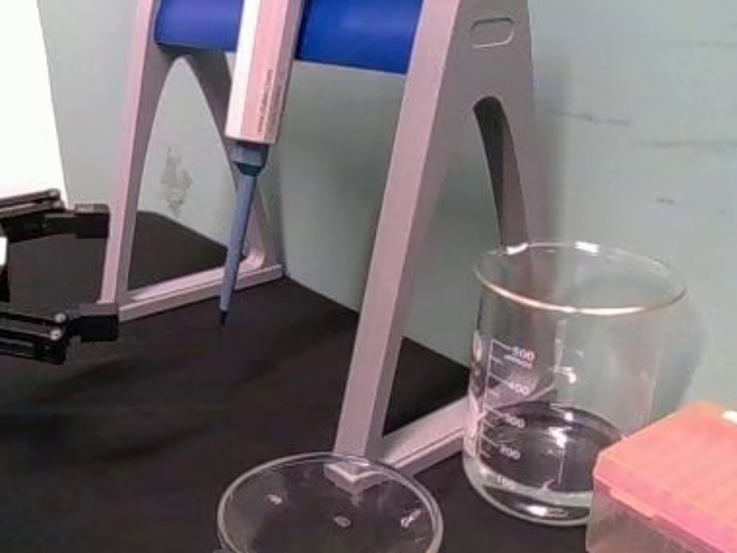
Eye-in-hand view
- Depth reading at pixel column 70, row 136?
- roughly 0.997 meters
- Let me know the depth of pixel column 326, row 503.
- roughly 0.163 meters
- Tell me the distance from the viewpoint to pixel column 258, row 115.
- roughly 0.414 meters
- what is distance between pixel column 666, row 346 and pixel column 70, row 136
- roughly 0.831 meters
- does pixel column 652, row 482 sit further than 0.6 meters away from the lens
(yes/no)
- no
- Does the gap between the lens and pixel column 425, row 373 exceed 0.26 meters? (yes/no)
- yes
